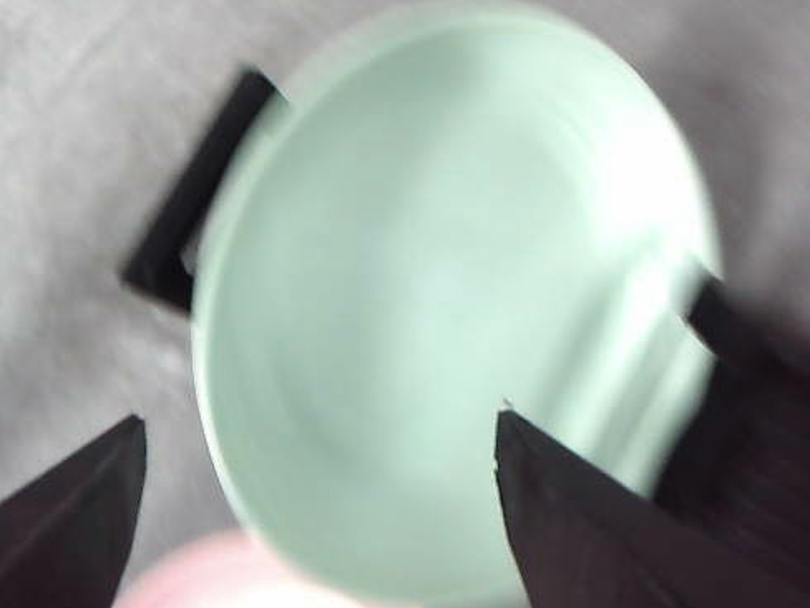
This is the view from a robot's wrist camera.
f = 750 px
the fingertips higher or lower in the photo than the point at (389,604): higher
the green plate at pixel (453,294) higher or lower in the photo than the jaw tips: higher
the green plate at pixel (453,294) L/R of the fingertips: right
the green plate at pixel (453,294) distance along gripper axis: 14.3 cm
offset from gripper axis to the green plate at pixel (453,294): right 4.9 cm, down 3.8 cm
